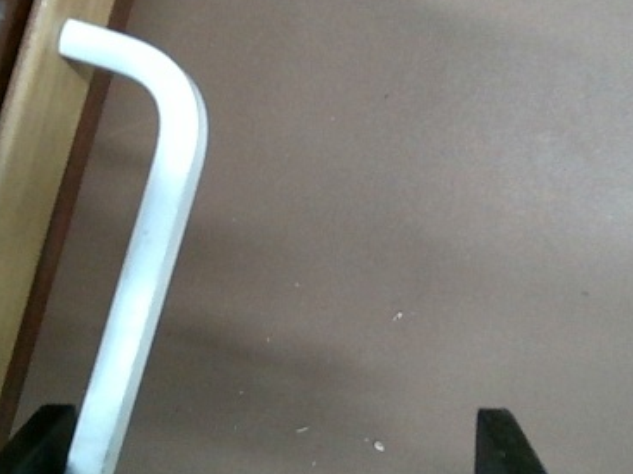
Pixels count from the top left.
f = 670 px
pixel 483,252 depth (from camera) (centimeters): 27.2
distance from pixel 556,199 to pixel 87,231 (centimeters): 19.4
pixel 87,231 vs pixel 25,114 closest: pixel 25,114
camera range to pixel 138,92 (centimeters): 27.6
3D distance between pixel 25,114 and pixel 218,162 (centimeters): 15.1
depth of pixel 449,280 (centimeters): 27.4
